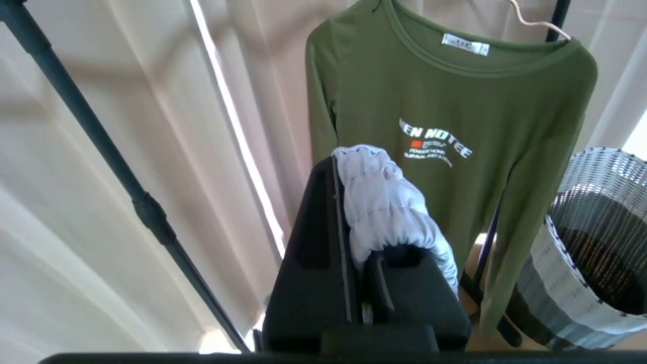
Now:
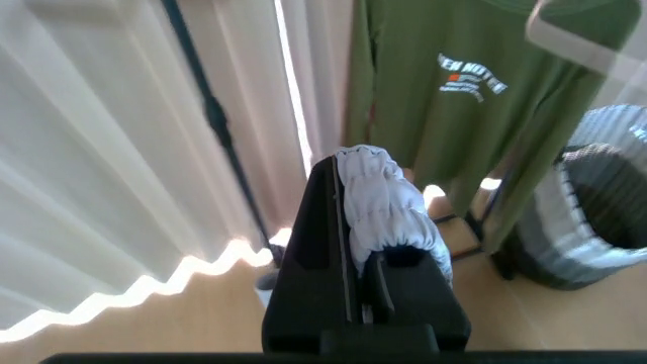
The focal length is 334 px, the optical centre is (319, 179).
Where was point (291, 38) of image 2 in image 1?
[241, 119]
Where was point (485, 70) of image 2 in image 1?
[448, 135]
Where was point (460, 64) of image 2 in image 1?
[421, 130]
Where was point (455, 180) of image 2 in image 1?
hidden
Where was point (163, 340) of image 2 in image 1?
out of view
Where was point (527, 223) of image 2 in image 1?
[526, 282]
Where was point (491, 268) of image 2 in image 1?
[497, 334]
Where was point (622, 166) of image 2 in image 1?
[612, 206]
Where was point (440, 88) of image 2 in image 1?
[404, 155]
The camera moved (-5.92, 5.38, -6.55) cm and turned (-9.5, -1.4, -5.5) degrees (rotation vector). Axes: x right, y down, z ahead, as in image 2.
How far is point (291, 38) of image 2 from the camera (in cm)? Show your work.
In image 1: (241, 119)
Lens distortion: small
Without the rotation = (241, 119) rotated by (9.5, 1.4, 5.5) degrees = (255, 53)
Parallax in x = 255 − 291 = -36 px
Pixels from centre = 255 − 319 = -64 px
Depth = (focal length × move right − pixels from centre × move ahead) / parallax = (334 × (-5.92) − (-64) × (-6.55)) / (-36) = (-1977.28 − 419.2) / (-36) = -2396.48 / (-36) = 66.6 cm
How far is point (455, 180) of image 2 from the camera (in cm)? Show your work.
In image 1: hidden, so can't triangulate
Depth by eye ≈ 82.4 cm
